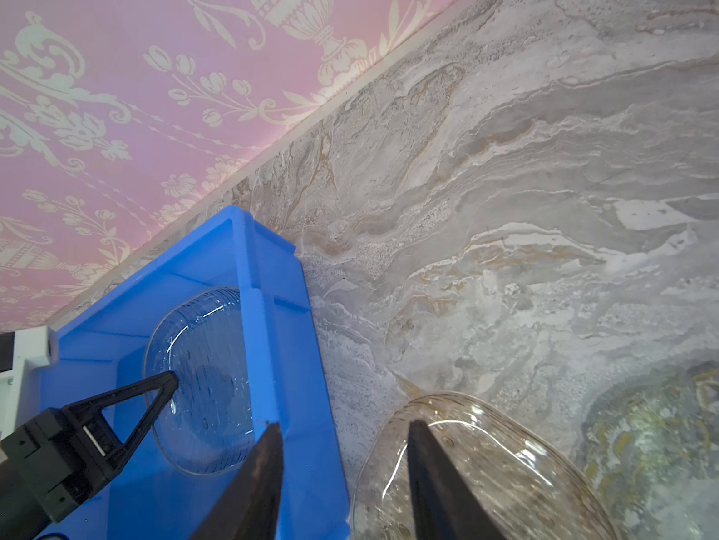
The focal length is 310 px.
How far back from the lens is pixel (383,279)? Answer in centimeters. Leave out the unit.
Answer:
27.7
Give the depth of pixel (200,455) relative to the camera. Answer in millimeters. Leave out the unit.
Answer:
287
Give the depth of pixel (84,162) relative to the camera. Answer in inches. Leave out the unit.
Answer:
14.1
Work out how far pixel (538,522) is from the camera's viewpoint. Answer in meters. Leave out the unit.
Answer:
0.193
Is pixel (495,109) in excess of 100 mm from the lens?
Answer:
yes
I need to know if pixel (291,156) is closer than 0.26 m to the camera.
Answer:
no
